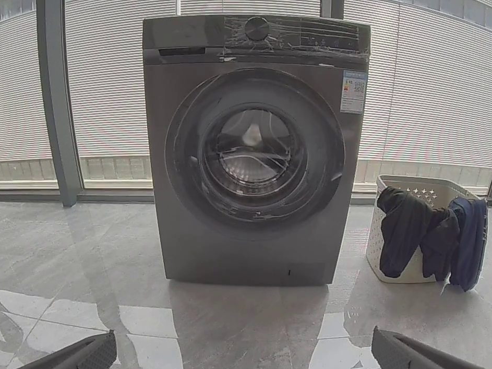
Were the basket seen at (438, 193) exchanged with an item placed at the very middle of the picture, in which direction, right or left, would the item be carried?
right
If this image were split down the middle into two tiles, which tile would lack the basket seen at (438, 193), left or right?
left
